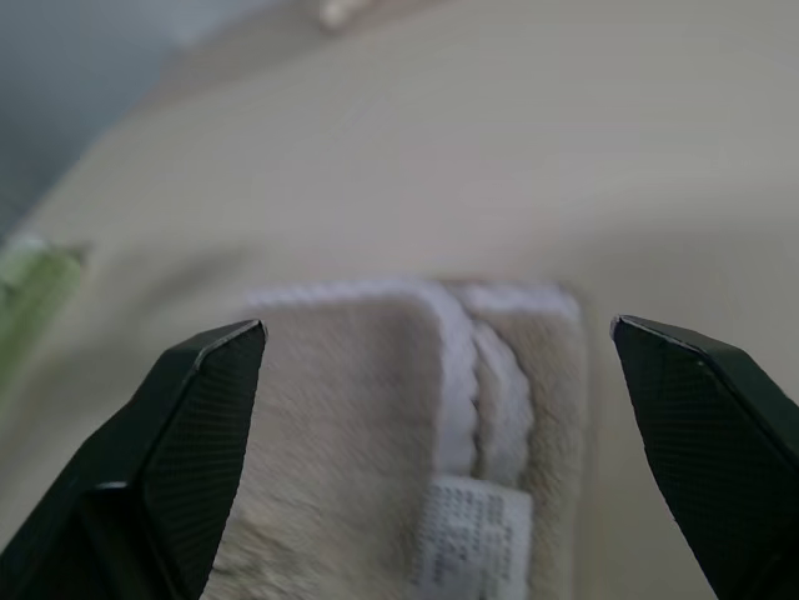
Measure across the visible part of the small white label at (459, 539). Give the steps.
Physical size: about 3.3 cm
Endpoints: (420, 536), (530, 545)
Size in pixels = sqrt((530 - 420)^2 + (545 - 536)^2) = 110 px
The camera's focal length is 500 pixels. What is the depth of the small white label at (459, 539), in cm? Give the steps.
Distance from the camera = focal length * physical size / size in pixels = 500 * 3.3 / 110 = 15.0 cm
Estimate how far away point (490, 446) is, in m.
0.152
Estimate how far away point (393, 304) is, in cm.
20.7
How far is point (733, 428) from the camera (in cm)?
6.5
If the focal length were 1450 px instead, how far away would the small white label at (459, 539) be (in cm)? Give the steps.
Distance from the camera = focal length * physical size / size in pixels = 1450 * 3.3 / 110 = 43.5 cm
